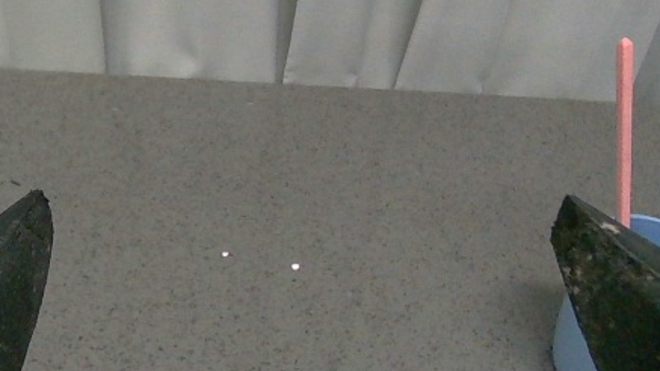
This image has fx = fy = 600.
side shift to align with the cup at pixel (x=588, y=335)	4.2 cm right
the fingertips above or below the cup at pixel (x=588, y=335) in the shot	above
